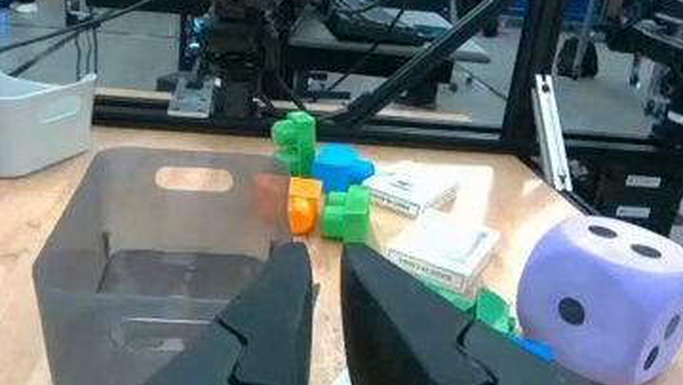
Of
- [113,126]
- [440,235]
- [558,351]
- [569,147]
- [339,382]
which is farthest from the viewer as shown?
[569,147]

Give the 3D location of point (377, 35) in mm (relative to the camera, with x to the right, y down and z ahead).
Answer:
(60, -273, 1072)

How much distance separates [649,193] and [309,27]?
0.616m

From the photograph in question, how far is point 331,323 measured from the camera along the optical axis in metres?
0.418

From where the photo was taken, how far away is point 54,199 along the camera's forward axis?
20.58 inches

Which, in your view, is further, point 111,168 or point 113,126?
point 113,126

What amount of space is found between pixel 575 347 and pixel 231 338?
375mm

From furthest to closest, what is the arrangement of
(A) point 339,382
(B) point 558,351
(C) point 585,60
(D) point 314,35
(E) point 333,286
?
(C) point 585,60
(D) point 314,35
(E) point 333,286
(B) point 558,351
(A) point 339,382

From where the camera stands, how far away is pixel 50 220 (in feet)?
1.594

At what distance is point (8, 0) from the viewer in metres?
4.220

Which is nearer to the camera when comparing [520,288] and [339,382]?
[339,382]

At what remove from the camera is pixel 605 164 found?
830 millimetres

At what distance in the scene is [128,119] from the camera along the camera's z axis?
28.33 inches

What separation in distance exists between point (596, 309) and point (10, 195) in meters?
0.464

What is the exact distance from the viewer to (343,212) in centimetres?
51.6

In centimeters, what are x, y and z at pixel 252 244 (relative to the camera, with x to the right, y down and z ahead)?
(-7.0, 4.0, 47.7)

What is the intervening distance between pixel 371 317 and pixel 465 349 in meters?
0.019

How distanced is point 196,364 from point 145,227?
415 millimetres

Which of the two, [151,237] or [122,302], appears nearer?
[122,302]

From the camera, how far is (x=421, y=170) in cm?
71.0

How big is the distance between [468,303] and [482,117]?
0.487 m

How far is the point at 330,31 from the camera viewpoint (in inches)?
44.13

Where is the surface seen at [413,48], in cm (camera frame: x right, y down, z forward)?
(12.2, -24.9, 107.5)
